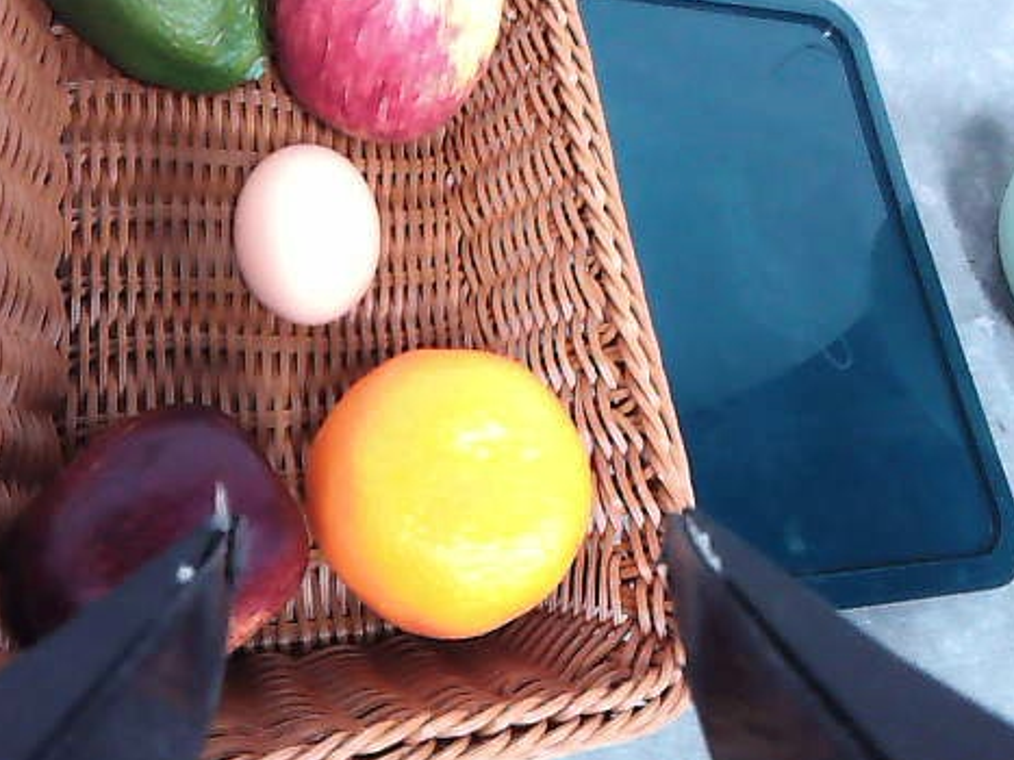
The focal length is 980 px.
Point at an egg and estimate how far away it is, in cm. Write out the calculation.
Position in the image: (309, 231)
Endpoints: (308, 144), (308, 324)
Apparent size = 324 - 144 = 180 px
Real size ≈ 5.6 cm
Depth = focal length × real size / apparent size = 980 × 5.6 / 180 = 30.5 cm
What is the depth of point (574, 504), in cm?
25.9
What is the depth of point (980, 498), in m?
0.395
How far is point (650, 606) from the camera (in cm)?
27.1
